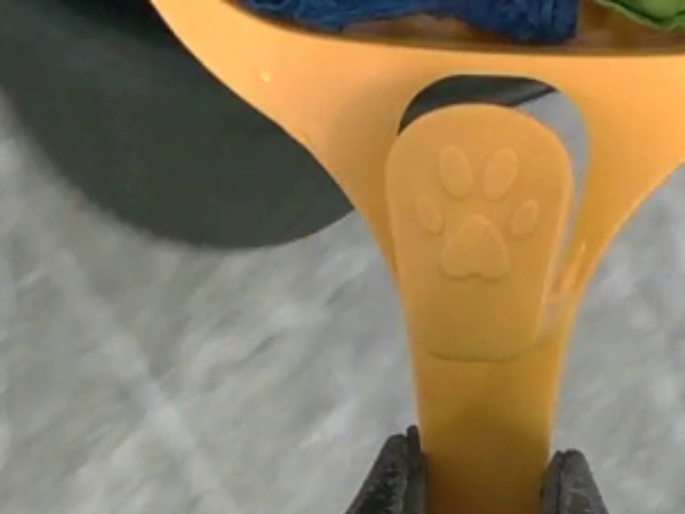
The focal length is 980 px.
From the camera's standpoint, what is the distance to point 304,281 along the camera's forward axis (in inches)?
18.40

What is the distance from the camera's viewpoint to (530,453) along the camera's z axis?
4.89 inches

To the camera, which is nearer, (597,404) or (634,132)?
(634,132)

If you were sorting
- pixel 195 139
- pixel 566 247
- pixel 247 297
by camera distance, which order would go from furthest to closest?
pixel 247 297 → pixel 195 139 → pixel 566 247

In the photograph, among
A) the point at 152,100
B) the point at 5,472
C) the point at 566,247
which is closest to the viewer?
the point at 566,247

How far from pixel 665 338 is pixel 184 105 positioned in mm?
349

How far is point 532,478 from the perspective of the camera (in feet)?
0.412

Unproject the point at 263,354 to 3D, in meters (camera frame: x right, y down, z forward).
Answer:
(-0.034, 0.045, 0.457)

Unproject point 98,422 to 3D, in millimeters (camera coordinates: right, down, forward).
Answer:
(-101, 71, 439)

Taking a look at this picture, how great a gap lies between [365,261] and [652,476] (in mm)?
184

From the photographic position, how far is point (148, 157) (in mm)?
298

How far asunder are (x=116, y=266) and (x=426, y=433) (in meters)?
0.344

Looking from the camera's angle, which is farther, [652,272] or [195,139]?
[652,272]

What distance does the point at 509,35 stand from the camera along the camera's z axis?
0.122 meters

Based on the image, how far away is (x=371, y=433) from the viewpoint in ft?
1.504

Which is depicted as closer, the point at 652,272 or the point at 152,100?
the point at 152,100

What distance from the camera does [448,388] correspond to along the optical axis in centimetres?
12.2

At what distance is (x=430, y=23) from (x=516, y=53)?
0.014m

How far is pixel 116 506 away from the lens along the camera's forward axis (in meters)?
0.433

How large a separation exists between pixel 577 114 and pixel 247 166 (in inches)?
7.33

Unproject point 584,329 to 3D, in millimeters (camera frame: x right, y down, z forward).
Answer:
(124, 37, 489)

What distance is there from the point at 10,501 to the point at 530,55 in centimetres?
37.2

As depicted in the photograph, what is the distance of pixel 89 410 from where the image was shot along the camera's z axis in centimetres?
43.9
